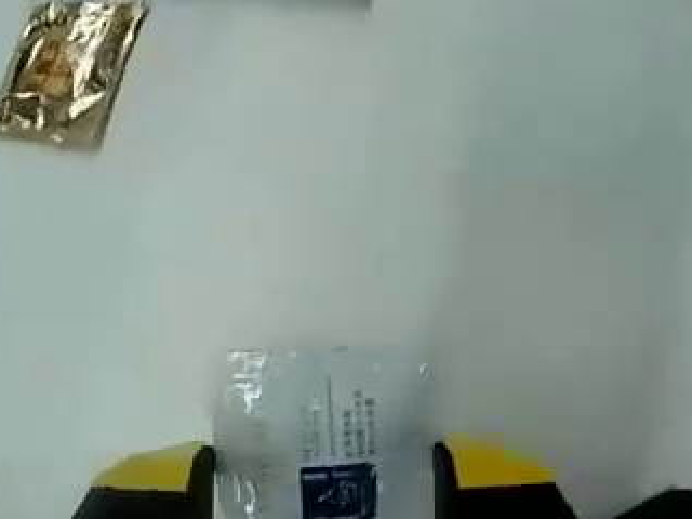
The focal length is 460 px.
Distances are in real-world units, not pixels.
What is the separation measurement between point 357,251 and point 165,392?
2.89 inches

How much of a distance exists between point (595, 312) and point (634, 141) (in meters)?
0.067

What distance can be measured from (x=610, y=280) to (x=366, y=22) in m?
0.123

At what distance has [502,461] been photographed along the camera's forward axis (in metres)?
0.094

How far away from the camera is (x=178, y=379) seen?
0.130 meters

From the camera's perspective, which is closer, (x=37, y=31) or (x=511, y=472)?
(x=511, y=472)

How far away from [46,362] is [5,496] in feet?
0.207

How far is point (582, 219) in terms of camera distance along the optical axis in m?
0.140

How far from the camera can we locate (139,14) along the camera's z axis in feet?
0.474

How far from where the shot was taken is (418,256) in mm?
137

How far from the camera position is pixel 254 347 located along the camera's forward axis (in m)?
0.132

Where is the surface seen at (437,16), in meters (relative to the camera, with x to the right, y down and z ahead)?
(0.035, -0.087, 0.147)

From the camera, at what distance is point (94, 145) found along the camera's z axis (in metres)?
0.138

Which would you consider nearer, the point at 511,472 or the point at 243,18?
the point at 511,472

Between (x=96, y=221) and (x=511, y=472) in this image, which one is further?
(x=96, y=221)

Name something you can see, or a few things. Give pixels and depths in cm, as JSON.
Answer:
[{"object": "gold sachet", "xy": [65, 68], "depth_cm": 14.2}, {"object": "round white table", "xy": [535, 187], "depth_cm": 14.1}, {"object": "blue label", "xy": [340, 498], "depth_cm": 12.7}]

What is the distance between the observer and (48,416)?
0.127 meters

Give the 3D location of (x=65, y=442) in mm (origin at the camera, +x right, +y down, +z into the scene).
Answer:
(-94, 64, 126)
